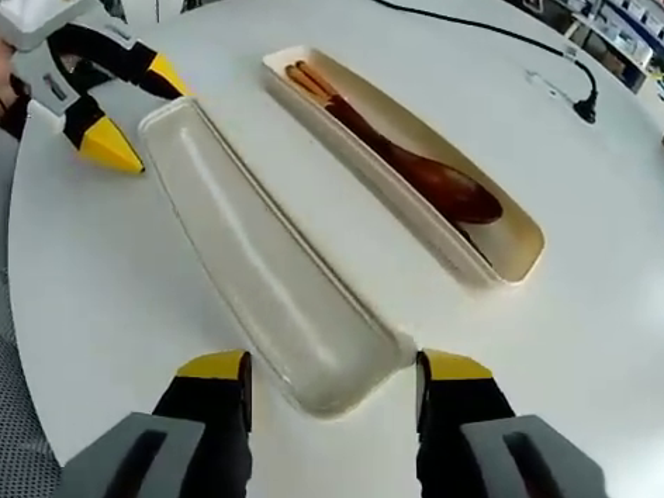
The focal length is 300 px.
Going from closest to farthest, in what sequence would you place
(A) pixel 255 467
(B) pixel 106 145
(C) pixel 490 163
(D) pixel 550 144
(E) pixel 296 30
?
1. (A) pixel 255 467
2. (B) pixel 106 145
3. (C) pixel 490 163
4. (D) pixel 550 144
5. (E) pixel 296 30

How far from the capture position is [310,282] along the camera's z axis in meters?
0.15

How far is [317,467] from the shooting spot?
10.7cm

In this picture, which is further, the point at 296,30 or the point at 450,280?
the point at 296,30

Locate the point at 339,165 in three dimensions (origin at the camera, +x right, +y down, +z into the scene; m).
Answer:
(0.005, -0.053, 0.183)

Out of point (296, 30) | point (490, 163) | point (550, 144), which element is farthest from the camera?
point (296, 30)

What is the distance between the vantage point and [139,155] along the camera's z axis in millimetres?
180

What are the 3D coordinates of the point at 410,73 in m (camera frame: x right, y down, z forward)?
(0.076, -0.166, 0.243)

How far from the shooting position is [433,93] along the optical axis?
230mm

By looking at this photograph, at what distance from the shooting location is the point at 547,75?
0.984 ft

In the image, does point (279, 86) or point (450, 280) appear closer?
point (450, 280)

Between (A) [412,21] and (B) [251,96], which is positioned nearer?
(B) [251,96]

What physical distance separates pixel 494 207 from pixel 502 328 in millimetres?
66

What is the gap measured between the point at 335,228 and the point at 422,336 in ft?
0.24

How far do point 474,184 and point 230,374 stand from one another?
154mm

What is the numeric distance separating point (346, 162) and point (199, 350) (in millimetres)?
140

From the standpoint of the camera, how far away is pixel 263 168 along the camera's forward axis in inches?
7.04

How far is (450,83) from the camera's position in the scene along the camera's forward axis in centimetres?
24.3

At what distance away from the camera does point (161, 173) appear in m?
0.17

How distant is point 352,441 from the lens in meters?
0.11

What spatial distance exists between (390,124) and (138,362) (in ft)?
0.69

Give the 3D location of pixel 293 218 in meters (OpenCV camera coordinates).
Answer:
(-0.021, -0.017, 0.164)

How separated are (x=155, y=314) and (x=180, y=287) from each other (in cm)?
2.0
